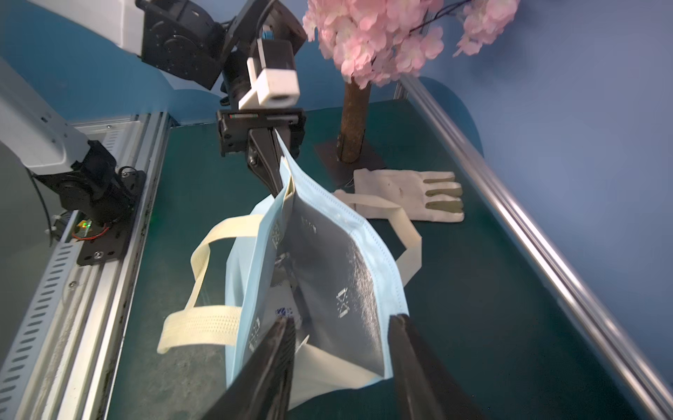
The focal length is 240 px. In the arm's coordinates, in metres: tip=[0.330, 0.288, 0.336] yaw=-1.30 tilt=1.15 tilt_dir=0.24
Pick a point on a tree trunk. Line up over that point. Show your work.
Tree trunk: at (356, 98)
Spot straight below the gripper: (318, 385)
Error right in the picture ≈ 0.044 m
Error up in the picture ≈ 0.412 m
Picture right, in the arm's axes = (cos(yaw), sin(yaw)) = (cos(-1.30), sin(-1.30)) = (0.267, -0.964)
Picture up, in the arm's axes = (-sin(yaw), cos(yaw)) = (0.964, 0.267)
Move = error right * picture right + error up * picture up = 0.044 * (0.267, -0.964) + 0.412 * (0.964, 0.267) = (0.409, 0.068) m
Goal = tip + move = (0.330, 0.288) + (0.409, 0.068) = (0.739, 0.356) m
Distance to move = sqrt(0.409^2 + 0.068^2) = 0.415 m
Already lined up (within 0.02 m)? 0.415 >= 0.02, so no
